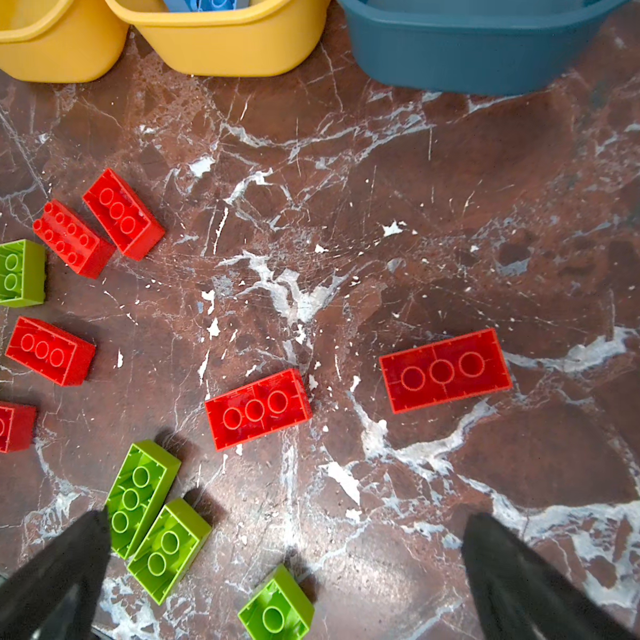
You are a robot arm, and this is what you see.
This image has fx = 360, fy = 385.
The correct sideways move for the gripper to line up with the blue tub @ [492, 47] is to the right.
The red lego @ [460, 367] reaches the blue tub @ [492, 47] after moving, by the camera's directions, 0.012 m to the right, 0.160 m up and 0.011 m back.
